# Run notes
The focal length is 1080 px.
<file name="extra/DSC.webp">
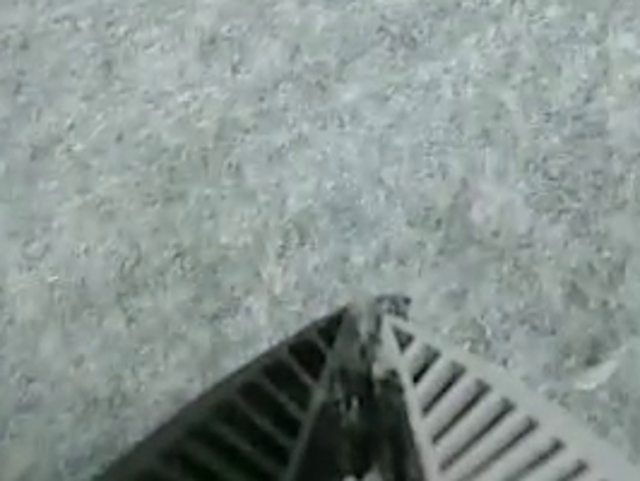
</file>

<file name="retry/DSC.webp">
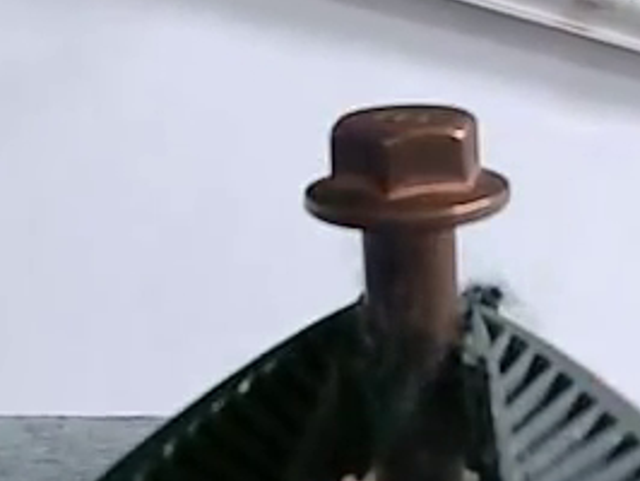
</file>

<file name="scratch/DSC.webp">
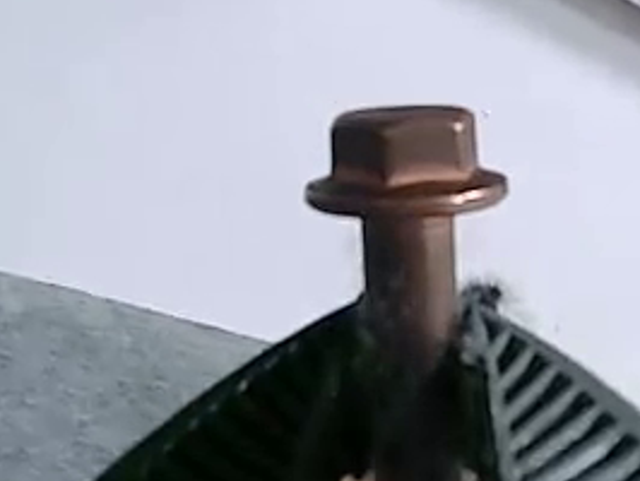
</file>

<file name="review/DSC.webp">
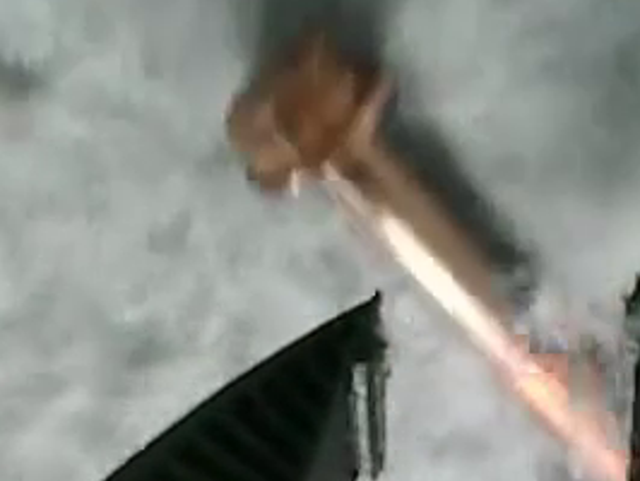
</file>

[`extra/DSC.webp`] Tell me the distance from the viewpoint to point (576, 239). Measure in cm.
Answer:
19.2
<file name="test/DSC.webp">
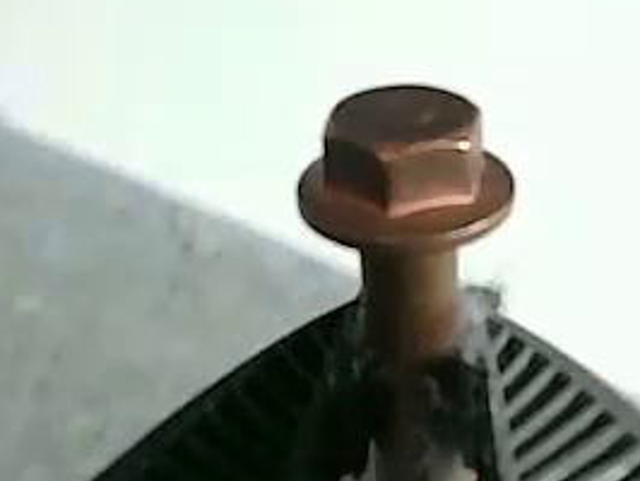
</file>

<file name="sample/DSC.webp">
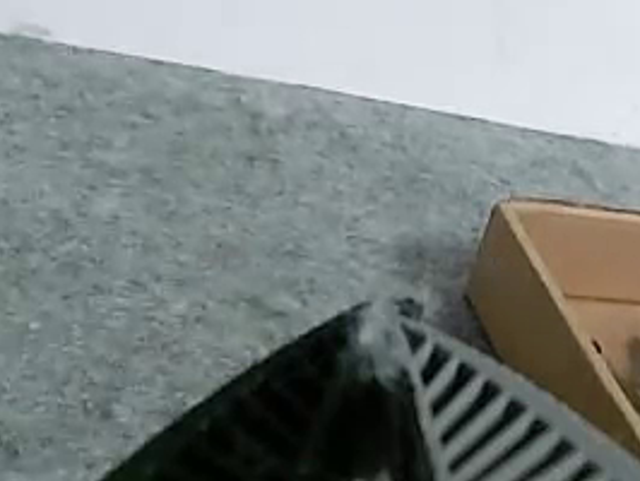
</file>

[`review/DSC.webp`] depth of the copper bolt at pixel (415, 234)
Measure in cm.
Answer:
13.4
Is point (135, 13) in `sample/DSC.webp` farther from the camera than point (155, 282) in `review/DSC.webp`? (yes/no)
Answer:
Yes.
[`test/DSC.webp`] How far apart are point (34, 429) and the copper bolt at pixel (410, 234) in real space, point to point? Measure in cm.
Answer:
26.0
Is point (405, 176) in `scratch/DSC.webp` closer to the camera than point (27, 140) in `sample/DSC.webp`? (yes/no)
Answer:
Yes.
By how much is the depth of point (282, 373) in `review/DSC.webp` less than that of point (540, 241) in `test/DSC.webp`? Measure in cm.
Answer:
42.3
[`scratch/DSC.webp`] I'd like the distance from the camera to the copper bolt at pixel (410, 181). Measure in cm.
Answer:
12.1
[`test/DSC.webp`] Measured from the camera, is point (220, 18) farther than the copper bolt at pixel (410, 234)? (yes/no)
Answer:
Yes.
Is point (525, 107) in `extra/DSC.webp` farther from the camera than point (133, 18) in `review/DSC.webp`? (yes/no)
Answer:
Yes.
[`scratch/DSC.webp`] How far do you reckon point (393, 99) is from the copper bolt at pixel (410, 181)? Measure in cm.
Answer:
40.6
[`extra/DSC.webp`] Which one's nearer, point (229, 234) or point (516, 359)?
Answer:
point (516, 359)
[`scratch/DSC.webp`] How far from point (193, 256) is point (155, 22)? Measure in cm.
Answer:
11.9
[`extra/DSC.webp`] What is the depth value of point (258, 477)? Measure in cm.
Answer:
10.8
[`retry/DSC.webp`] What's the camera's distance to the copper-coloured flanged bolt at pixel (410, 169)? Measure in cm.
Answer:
12.2
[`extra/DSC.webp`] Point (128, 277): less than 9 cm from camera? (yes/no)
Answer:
No.
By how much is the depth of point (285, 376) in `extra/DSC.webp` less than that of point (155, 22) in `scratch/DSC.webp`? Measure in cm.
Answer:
34.3
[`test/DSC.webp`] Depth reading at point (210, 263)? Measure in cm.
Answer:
48.4
